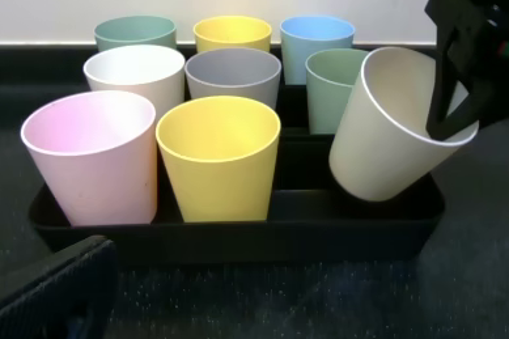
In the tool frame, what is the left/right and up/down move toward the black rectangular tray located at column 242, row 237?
It's 43 millimeters to the left and 97 millimeters down.
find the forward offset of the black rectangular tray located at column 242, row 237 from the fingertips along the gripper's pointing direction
136 millimeters forward.
